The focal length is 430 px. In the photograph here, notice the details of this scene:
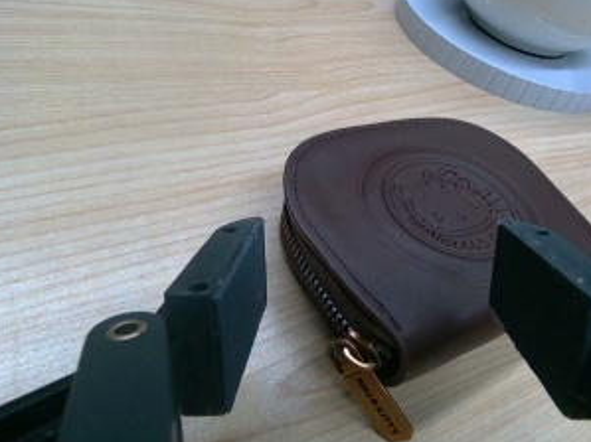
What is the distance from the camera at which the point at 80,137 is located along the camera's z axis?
17.1 cm

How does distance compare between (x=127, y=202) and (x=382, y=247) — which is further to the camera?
(x=127, y=202)

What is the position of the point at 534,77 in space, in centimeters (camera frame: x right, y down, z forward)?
(14.2, -8.5, 24.2)

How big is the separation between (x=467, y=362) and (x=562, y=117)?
0.620ft

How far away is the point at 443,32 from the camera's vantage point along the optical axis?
257mm

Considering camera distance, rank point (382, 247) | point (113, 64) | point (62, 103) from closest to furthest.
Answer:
point (382, 247), point (62, 103), point (113, 64)

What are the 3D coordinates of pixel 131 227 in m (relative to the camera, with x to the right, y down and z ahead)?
(-0.054, 0.002, 0.148)

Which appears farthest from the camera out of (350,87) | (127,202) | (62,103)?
(350,87)

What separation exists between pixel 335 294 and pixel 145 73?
0.473ft

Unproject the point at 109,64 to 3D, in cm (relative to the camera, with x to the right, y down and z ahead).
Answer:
(-8.3, -7.1, 20.2)

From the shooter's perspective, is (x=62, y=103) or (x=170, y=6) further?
(x=170, y=6)

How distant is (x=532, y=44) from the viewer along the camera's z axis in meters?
0.25

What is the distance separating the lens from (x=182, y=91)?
7.82 inches

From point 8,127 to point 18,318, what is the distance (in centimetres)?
8.1

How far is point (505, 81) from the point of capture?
24.2cm

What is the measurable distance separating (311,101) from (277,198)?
0.07 meters

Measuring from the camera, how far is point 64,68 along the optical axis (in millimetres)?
194

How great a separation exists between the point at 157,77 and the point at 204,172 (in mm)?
62

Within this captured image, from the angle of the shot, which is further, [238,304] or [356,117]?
[356,117]

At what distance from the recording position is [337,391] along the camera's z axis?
0.407 feet

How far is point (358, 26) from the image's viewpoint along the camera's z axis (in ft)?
0.89

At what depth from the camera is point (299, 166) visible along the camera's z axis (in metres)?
0.14

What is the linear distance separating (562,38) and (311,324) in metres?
0.23
